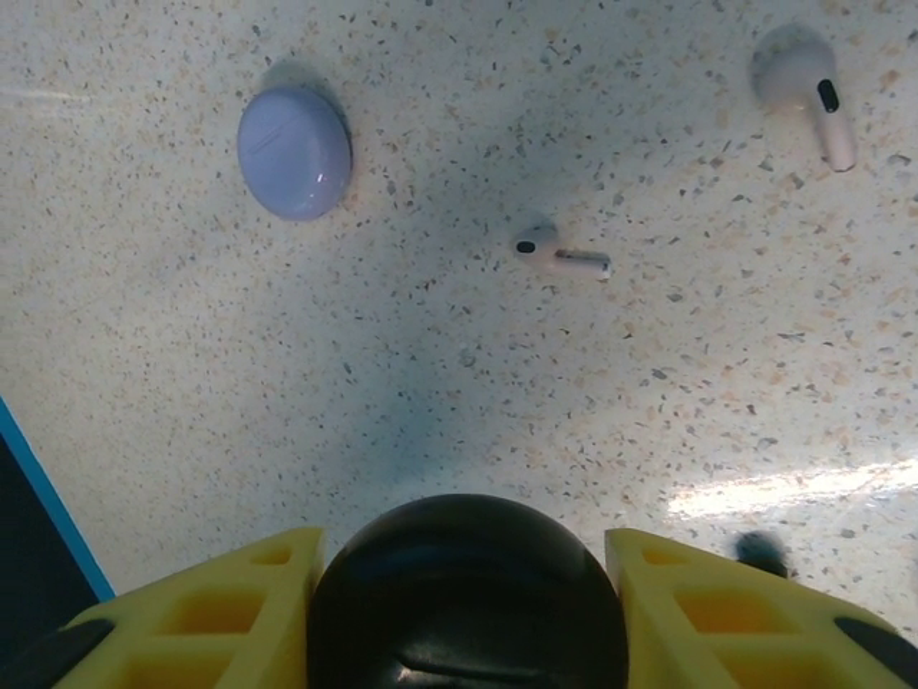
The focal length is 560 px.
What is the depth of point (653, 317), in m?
0.18
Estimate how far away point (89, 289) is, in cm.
34.5
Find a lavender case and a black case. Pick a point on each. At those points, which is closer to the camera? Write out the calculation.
Lavender case: at (296, 151), depth ≈ 20.4 cm
Black case: at (466, 576), depth ≈ 7.4 cm
Depths: 7.4 < 20.4
Closer to the camera: black case
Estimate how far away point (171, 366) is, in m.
0.33
